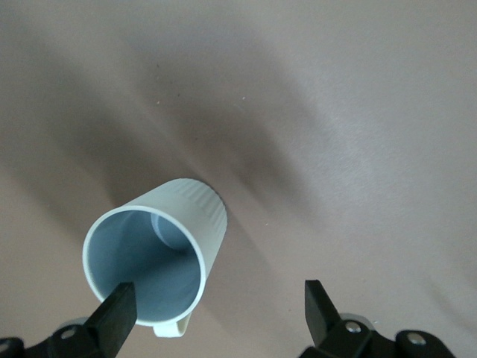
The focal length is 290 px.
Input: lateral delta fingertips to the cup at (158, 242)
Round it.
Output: Left by 6 cm
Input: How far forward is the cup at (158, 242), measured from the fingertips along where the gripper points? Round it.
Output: 10 cm
